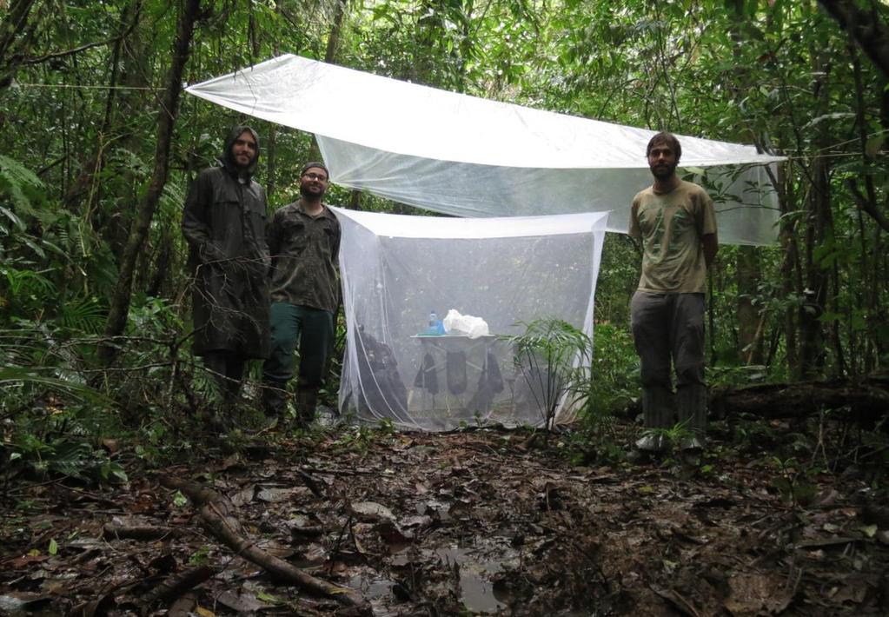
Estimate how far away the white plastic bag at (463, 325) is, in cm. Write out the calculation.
Edge pixels: (442, 320), (489, 327)
Real size ≈ 27.3 cm
Apparent size = √((489 − 442)² + (327 − 320)²) = 48 px
Focal length ≈ 750 px
Distance from the camera = focal length × real size / apparent size = 750 × 27.3 / 48 = 426.6 cm
